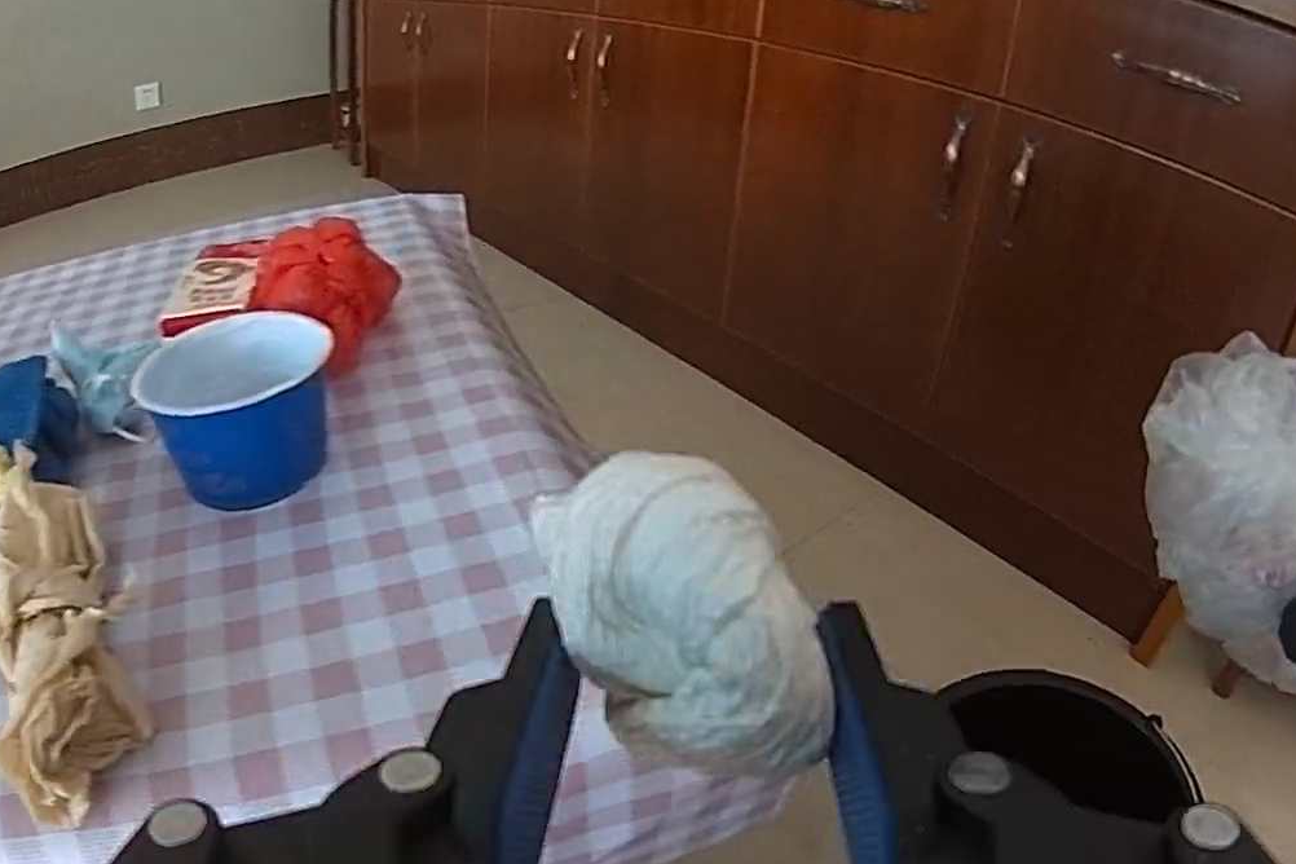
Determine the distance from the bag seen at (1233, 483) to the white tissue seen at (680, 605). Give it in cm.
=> 16.0 cm
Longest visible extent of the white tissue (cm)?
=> 4.7 cm
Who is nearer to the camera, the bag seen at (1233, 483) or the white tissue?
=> the white tissue
